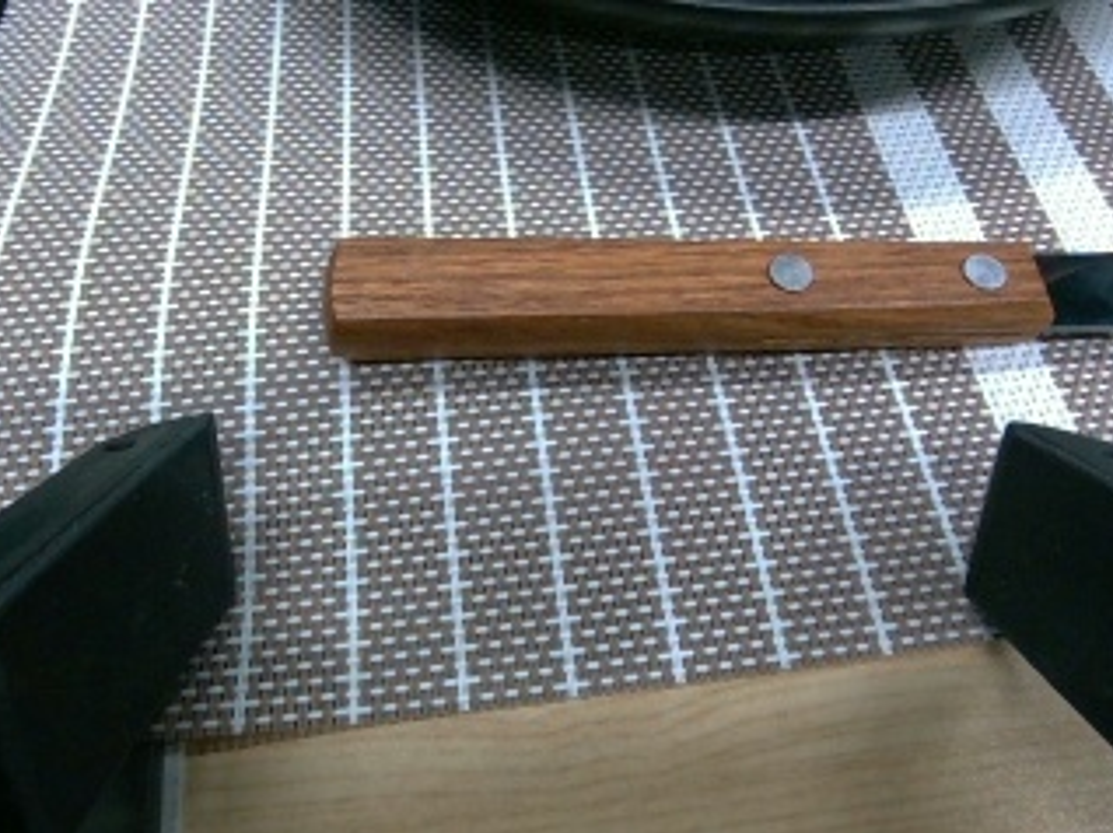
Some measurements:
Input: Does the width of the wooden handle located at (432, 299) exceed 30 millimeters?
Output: no
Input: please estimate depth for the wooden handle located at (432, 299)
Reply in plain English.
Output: From the lens, the wooden handle located at (432, 299) is about 99 millimeters away.
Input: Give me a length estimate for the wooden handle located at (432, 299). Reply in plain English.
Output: The actual length of the wooden handle located at (432, 299) is close to 97 millimeters.
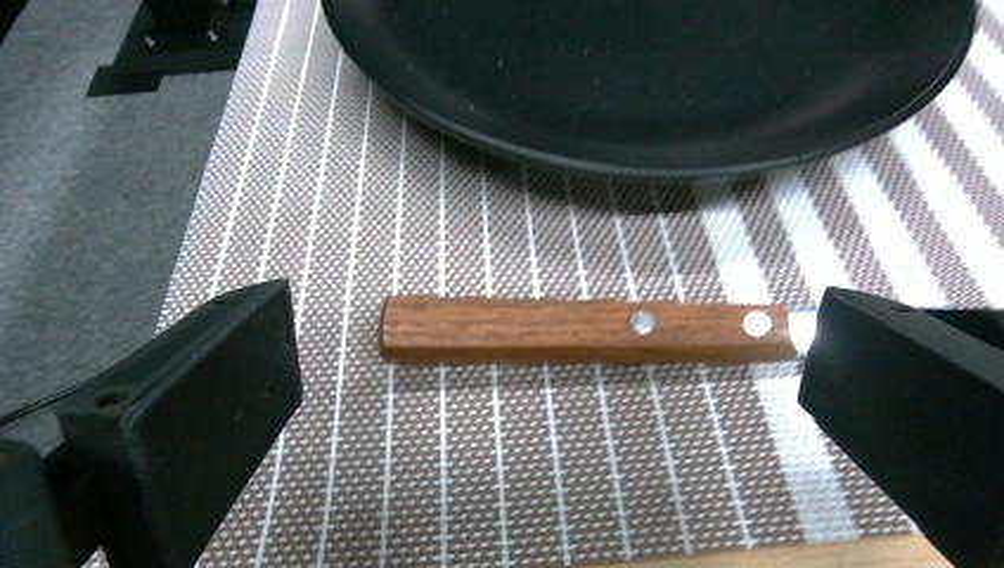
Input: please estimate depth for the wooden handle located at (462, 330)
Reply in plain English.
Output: From the lens, the wooden handle located at (462, 330) is about 121 millimeters away.
